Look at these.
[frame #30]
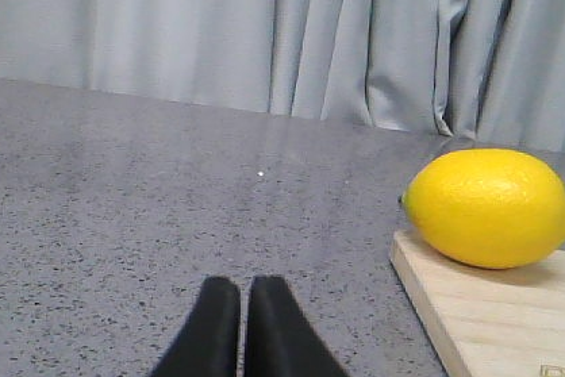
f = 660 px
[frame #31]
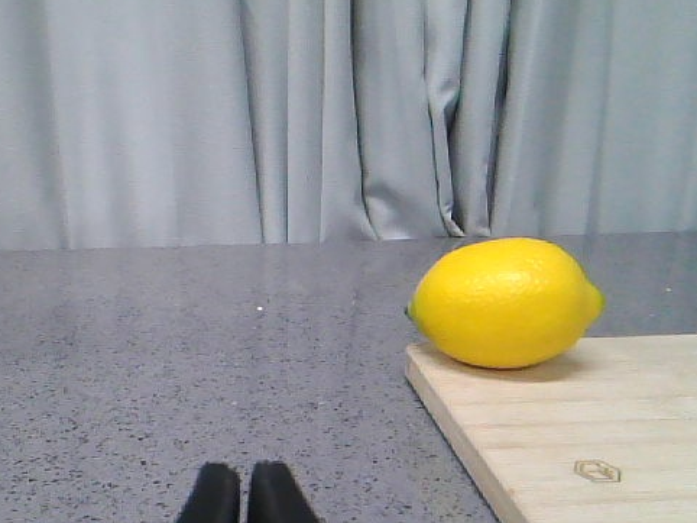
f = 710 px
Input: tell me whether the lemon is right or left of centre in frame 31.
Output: right
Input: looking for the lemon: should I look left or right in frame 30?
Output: right
